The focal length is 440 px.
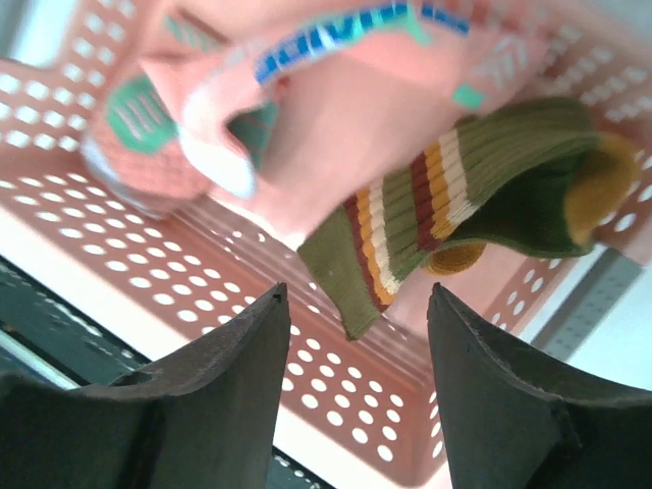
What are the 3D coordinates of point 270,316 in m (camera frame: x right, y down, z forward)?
(-0.014, 0.019, 0.116)

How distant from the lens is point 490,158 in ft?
0.597

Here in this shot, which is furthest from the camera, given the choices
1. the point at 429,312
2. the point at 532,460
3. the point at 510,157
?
the point at 510,157

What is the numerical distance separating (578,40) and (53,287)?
356 millimetres

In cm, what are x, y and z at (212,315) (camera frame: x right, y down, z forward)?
(-5.9, 3.7, 23.6)

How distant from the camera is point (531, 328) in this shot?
0.193 m

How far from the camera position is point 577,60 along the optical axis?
17.8 cm

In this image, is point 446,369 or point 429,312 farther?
point 429,312

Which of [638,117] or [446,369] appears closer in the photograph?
[446,369]

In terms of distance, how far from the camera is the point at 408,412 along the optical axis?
250 mm

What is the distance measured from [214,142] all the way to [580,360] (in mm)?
239

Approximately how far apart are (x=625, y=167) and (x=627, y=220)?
3.4 centimetres

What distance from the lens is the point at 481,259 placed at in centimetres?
24.9

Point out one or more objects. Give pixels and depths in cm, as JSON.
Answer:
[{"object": "basket", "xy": [60, 195], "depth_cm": 25.8}, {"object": "striped sock", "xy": [457, 195], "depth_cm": 18.7}]

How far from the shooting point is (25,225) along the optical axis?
22.4 cm

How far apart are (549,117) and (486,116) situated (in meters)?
0.030

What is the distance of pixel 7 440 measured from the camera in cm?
3.7

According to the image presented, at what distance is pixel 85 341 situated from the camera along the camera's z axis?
33.2 cm
